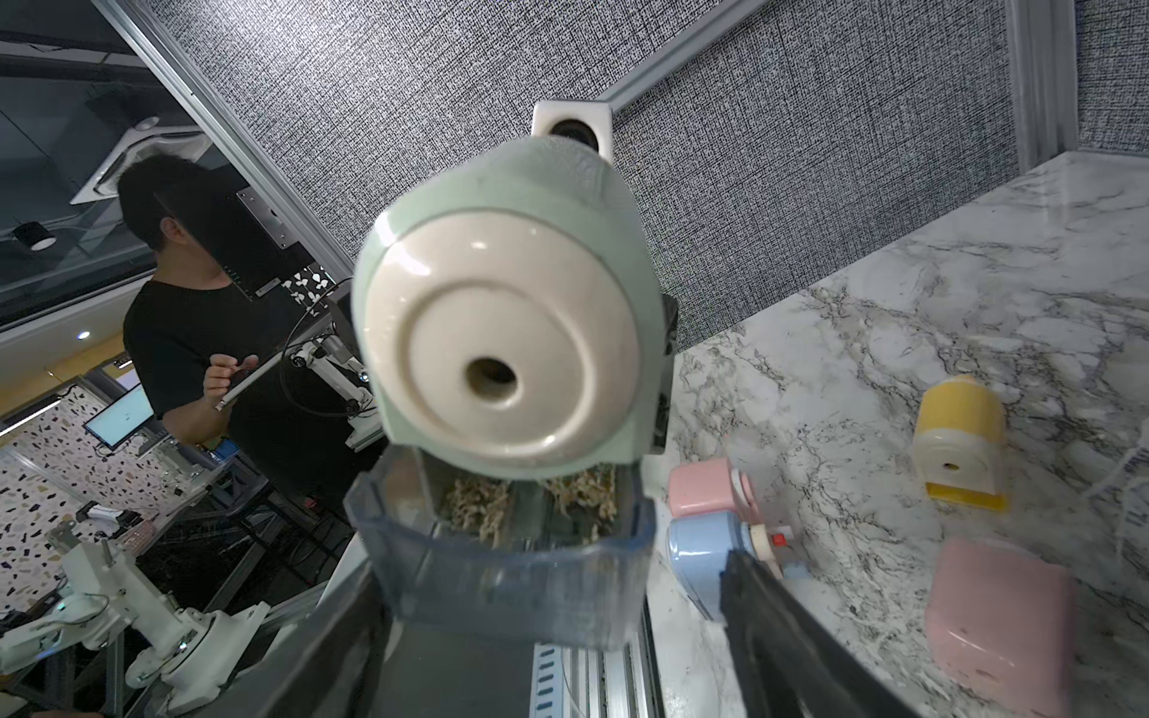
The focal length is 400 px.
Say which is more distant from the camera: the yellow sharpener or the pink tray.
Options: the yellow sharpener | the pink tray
the yellow sharpener
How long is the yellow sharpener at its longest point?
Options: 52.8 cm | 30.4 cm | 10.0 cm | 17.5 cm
10.0 cm
